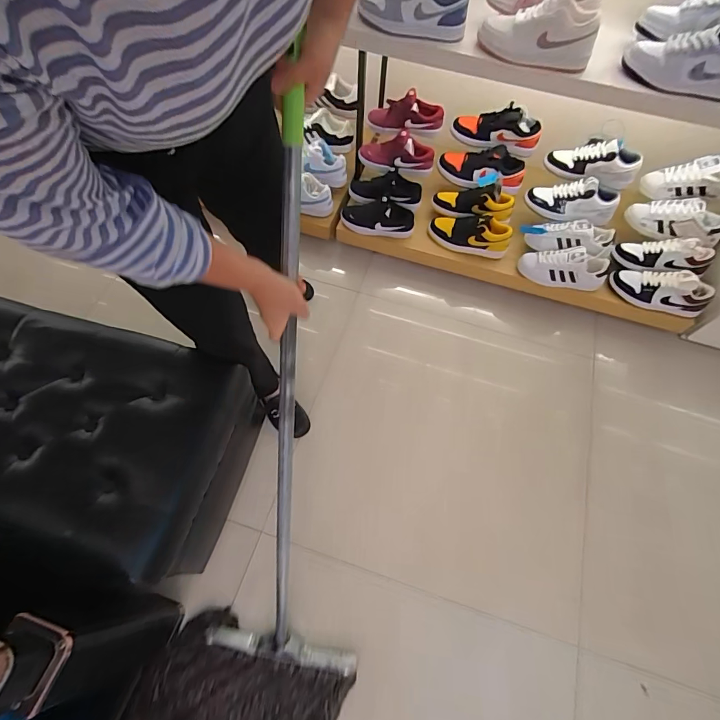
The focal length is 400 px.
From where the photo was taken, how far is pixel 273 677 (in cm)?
86.7

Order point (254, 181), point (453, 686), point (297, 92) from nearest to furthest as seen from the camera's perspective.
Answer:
1. point (297, 92)
2. point (254, 181)
3. point (453, 686)

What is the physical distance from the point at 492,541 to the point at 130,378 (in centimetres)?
95.1

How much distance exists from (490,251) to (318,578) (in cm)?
110.8

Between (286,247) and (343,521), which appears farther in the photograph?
(343,521)

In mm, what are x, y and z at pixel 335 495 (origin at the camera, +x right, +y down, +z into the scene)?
(-68, 378, 1119)

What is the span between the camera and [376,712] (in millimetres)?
874

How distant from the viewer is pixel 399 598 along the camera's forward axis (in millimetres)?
983

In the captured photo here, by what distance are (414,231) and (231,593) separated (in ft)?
3.903

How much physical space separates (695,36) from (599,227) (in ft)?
1.739

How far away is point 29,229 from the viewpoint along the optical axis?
27.3 centimetres

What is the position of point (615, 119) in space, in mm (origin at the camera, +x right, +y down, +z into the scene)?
(787, -739, 1237)

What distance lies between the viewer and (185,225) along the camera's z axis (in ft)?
1.395

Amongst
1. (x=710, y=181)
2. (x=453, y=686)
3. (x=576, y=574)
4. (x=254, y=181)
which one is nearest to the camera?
(x=254, y=181)

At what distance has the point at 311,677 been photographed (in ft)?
2.847

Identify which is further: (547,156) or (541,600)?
(547,156)

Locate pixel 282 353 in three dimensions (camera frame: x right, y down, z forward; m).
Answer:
(-0.117, -0.010, 0.610)

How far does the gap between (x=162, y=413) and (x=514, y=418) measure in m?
0.997

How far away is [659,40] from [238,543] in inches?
57.27

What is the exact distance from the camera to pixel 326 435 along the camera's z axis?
1.189 metres

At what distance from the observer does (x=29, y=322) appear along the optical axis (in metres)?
0.852

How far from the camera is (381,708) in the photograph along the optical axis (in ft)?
2.878

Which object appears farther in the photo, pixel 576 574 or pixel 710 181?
pixel 710 181
